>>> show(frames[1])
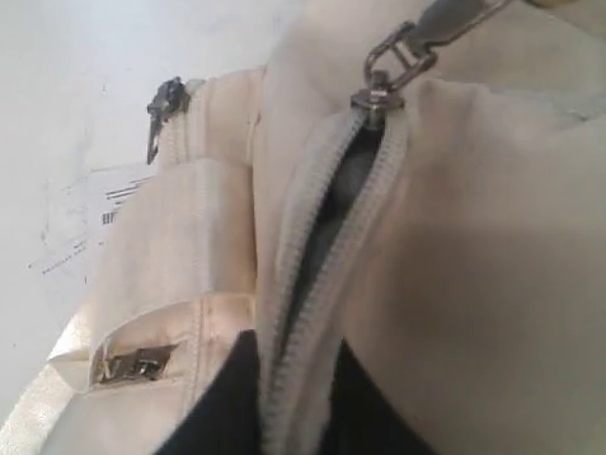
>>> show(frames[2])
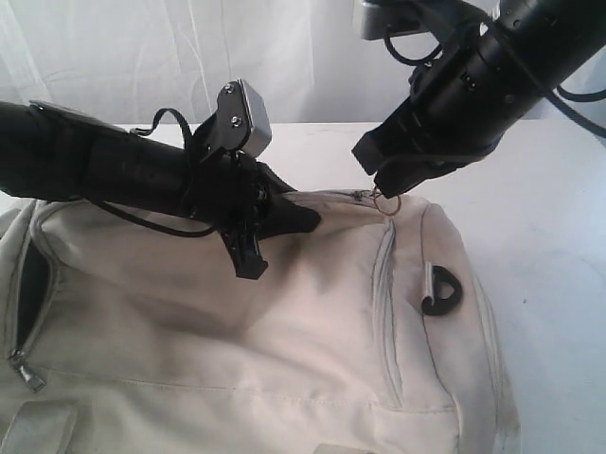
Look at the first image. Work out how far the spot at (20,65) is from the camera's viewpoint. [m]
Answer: Approximately 0.464 m
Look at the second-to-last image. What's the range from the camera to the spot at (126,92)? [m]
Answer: Approximately 0.424 m
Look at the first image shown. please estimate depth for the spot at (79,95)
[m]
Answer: Approximately 0.428 m
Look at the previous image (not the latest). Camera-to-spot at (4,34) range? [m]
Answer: Approximately 0.496 m
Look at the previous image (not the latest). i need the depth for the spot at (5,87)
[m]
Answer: Approximately 0.448 m
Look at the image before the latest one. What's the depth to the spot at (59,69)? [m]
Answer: Approximately 0.453 m
